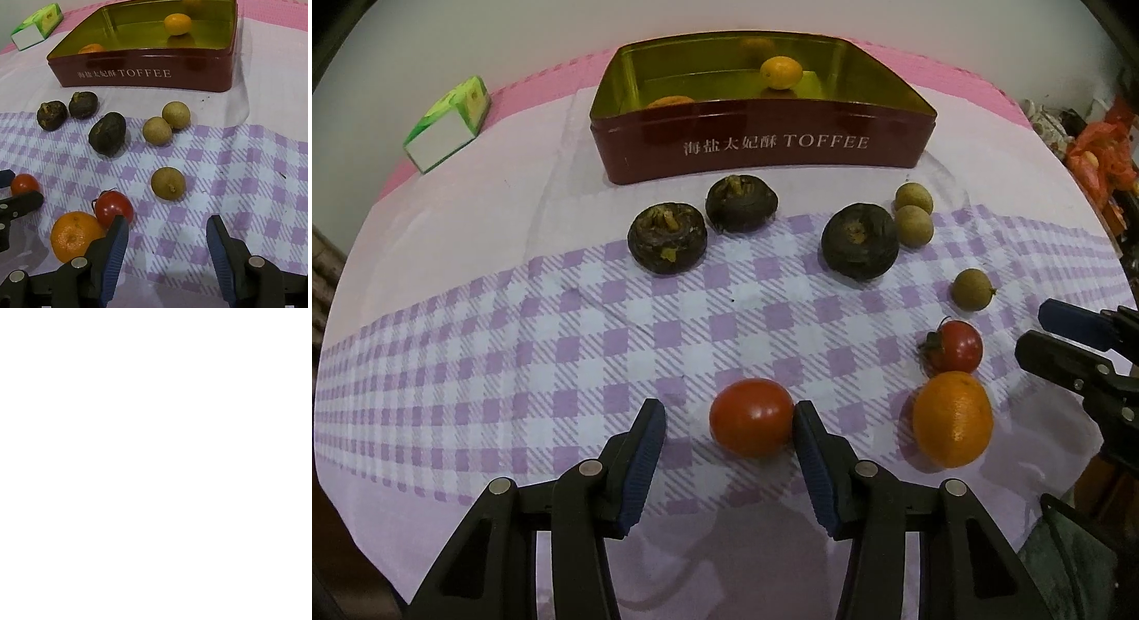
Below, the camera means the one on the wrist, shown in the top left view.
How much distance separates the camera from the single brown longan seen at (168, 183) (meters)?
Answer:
0.149
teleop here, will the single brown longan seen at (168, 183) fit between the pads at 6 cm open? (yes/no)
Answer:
yes
